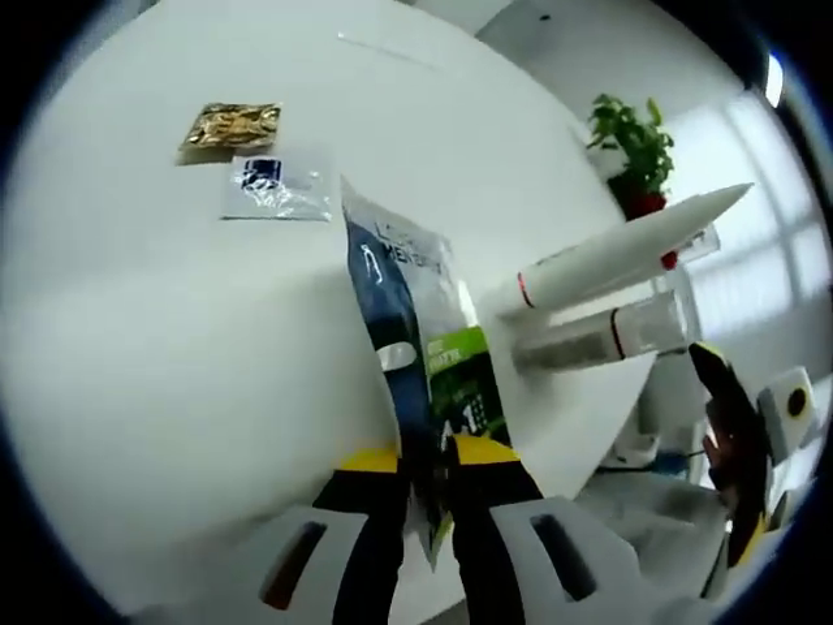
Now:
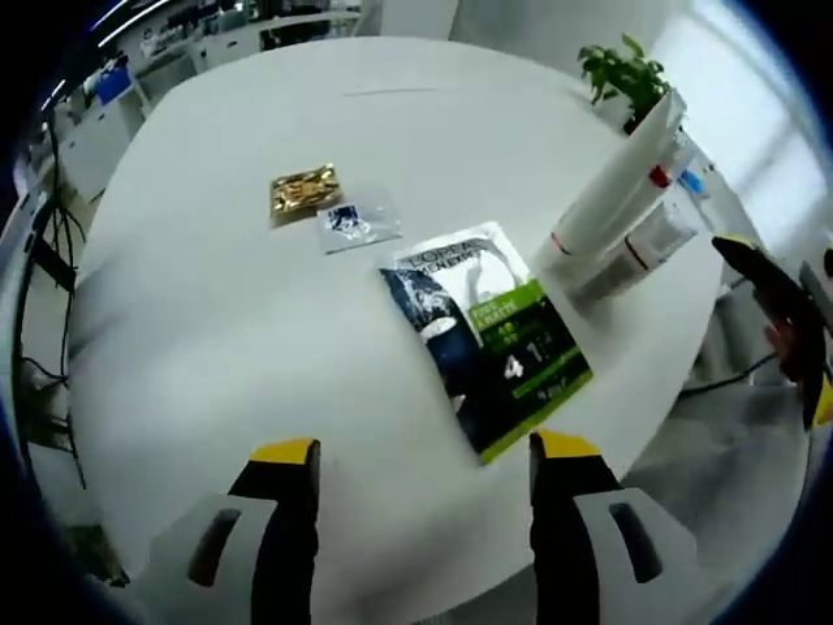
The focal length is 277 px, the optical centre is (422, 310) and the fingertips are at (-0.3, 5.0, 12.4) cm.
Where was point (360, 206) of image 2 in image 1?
[288, 165]
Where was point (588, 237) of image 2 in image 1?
[565, 296]
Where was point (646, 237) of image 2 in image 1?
[636, 323]
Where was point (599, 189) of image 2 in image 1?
[604, 249]
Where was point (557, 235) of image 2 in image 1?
[525, 278]
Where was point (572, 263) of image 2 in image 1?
[530, 317]
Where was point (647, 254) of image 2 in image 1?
[629, 341]
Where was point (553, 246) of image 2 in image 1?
[516, 291]
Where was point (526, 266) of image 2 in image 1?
[472, 302]
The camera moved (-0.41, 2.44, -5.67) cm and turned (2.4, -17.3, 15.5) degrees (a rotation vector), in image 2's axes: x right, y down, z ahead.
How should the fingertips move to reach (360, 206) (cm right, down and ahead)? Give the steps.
Same point in image 1: (288, 165)
Lens distortion: too large to triangulate
Depth by eye ~ 22.2 cm
Right of the camera ~ -5.3 cm
Down from the camera ~ -8.9 cm
Offset = (right, down, depth) - fingertips = (-5.3, -8.9, 22.2) - (-0.3, 5.0, 12.4) = (-5.0, -13.9, 9.8) cm
Between the fingers? no
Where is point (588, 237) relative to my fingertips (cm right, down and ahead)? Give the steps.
Same point in image 1: (565, 296)
Lens distortion: too large to triangulate
Depth by eye ~ 17.8 cm
Right of the camera ~ 12.7 cm
Down from the camera ~ -5.6 cm
Offset = (right, down, depth) - fingertips = (12.7, -5.6, 17.8) - (-0.3, 5.0, 12.4) = (13.0, -10.6, 5.4) cm
Between the fingers? no
